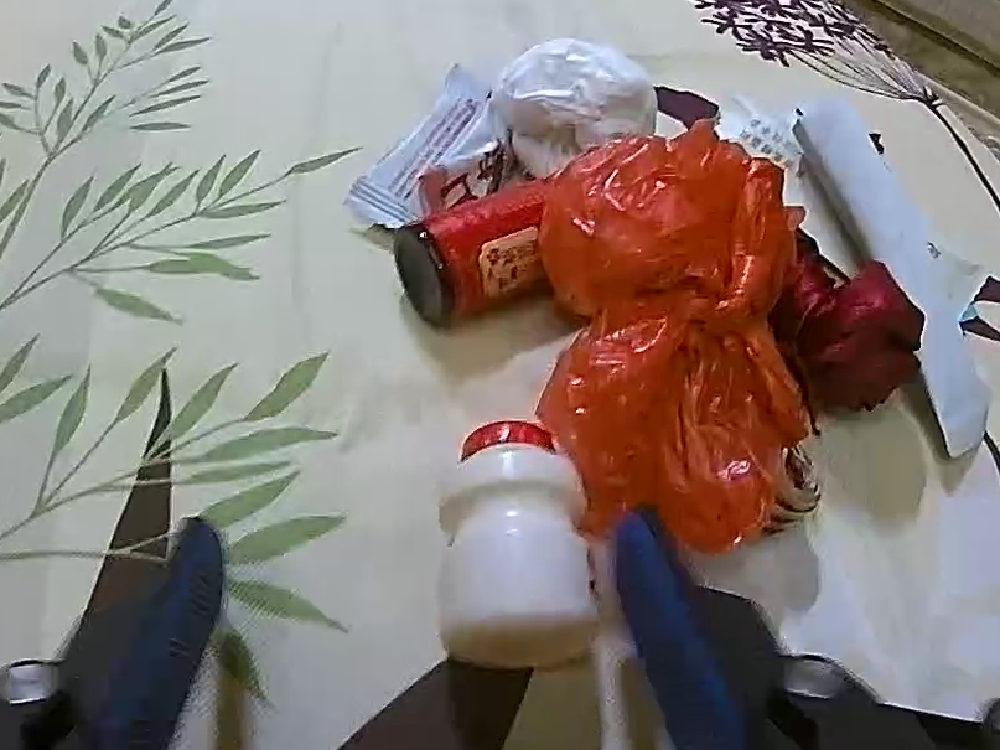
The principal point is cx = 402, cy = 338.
1. Give me the signed offset of the small white bottle from the camera along each of the axes x right, y up, z backward, in inches.
[0.6, -1.3, -4.5]
